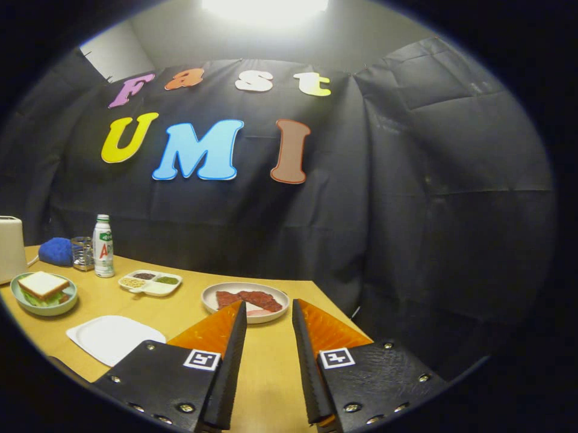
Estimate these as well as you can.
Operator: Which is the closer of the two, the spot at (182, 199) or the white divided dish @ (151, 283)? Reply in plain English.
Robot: Going with the white divided dish @ (151, 283).
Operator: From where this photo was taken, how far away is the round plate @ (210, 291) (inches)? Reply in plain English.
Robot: Its depth is about 16.7 inches.
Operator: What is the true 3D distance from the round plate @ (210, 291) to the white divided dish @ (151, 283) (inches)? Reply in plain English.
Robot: Roughly 6.7 inches in a straight line.
